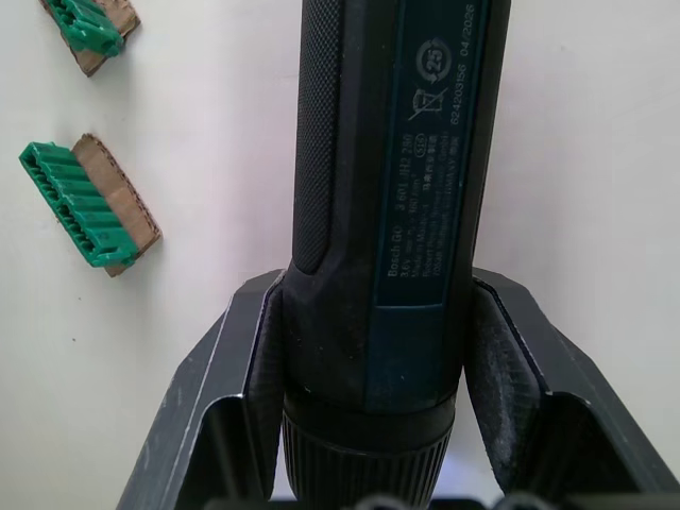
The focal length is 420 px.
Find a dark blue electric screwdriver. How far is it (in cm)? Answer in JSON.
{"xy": [400, 74], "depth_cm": 6.0}
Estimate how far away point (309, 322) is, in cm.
7.4
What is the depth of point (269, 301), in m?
0.079
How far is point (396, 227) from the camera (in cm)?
6.6
